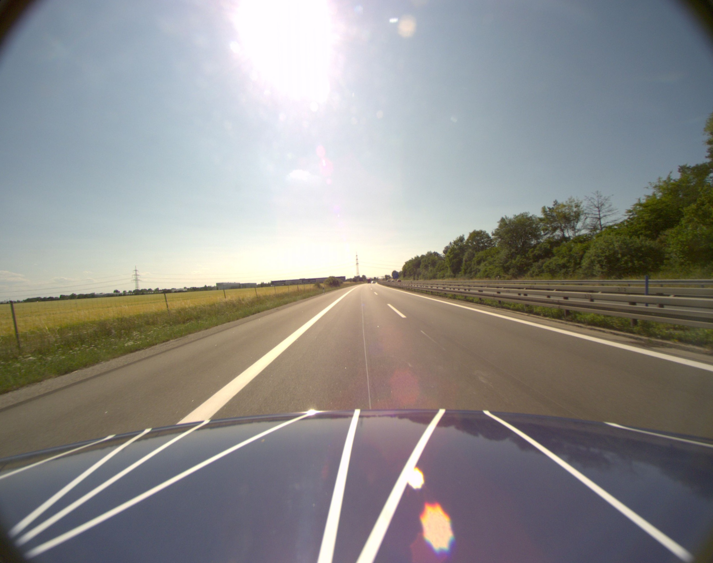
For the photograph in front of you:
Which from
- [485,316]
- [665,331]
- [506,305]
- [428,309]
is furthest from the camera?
[428,309]

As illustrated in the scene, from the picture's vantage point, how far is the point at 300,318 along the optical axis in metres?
11.7

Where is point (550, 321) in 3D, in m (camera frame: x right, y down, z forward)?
(6.67, 1.30, 8.65)

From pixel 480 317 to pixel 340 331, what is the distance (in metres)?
6.30

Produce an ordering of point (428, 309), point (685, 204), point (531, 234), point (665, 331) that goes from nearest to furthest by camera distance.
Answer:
point (665, 331) → point (428, 309) → point (685, 204) → point (531, 234)

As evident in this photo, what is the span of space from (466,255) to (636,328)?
196 ft

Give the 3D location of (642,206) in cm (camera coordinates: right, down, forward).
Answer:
(2890, -795, 2545)

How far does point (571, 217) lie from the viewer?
121 ft

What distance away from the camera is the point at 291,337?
25.3 feet

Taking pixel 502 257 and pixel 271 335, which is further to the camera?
pixel 502 257

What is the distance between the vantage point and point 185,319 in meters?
11.8

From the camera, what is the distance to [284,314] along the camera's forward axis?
13333 mm

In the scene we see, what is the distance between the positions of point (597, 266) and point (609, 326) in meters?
26.1

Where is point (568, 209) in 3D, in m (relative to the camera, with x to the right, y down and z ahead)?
(30.40, -10.88, 36.17)

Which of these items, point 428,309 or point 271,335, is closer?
point 271,335

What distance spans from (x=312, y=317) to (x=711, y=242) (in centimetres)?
2938

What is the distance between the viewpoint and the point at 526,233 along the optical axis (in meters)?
40.5

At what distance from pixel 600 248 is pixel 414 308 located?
24769 millimetres

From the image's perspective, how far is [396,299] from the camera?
21.4m

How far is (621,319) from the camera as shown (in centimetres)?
619

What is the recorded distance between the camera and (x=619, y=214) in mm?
31429

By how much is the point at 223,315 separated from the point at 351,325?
937 centimetres

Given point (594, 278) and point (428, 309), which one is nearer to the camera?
point (428, 309)
